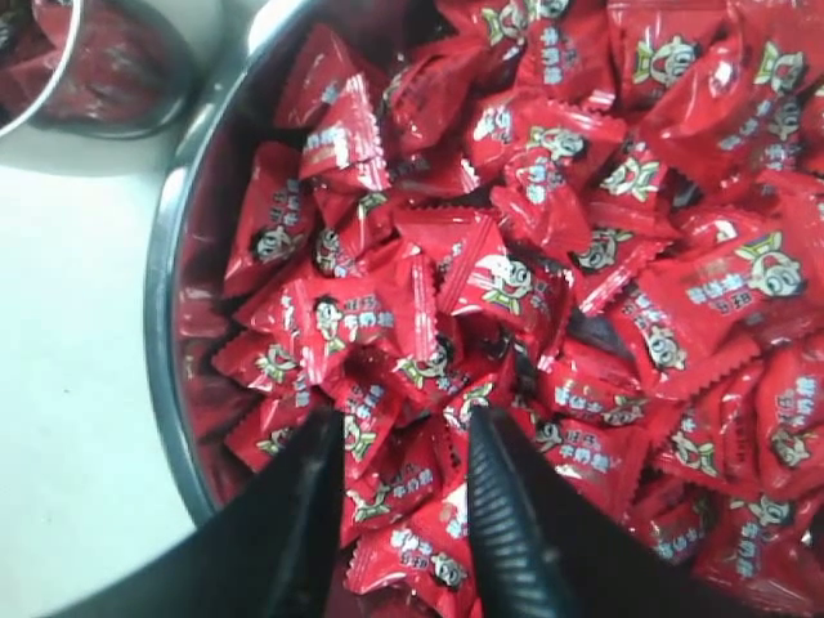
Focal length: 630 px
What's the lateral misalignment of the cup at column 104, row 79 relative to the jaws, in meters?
left by 0.064

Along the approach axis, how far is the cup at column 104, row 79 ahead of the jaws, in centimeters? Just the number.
4.3

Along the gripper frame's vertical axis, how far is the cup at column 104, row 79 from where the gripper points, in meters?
up by 0.065

